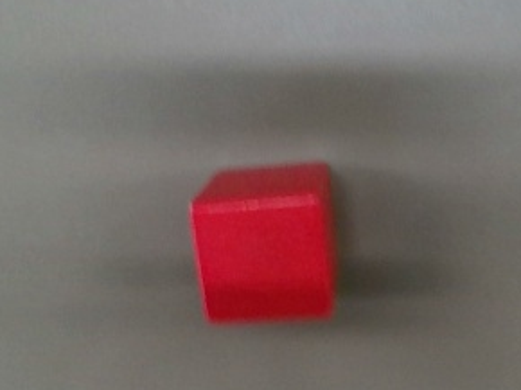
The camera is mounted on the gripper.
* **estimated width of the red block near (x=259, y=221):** 0.048 m.
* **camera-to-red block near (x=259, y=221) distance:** 0.243 m.
